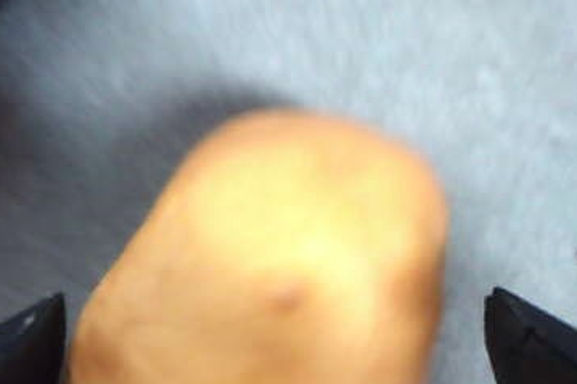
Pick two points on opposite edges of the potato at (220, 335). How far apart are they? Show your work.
Actual size ≈ 5.6 cm
Opposite edges: (84, 308), (427, 378)
Apparent size = √((427 − 84)² + (378 − 308)²) = 350 px
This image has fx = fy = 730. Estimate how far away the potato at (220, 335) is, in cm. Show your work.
Distance from the camera = focal length × actual size ÷ apparent size = 730 × 5.6 ÷ 350 = 11.7 cm
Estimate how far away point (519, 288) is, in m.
0.160
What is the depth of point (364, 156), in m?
0.123
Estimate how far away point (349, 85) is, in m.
0.167
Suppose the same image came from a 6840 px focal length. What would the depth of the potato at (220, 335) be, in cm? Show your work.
Distance from the camera = focal length × actual size ÷ apparent size = 6840 × 5.6 ÷ 350 = 109.4 cm
